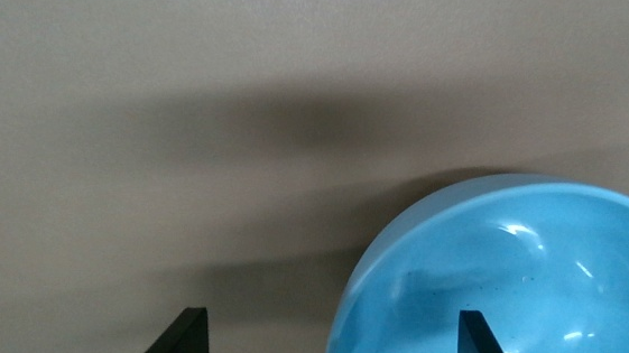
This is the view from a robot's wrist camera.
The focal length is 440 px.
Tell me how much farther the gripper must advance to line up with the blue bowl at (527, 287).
0.023m more.

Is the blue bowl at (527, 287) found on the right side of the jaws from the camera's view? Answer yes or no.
yes

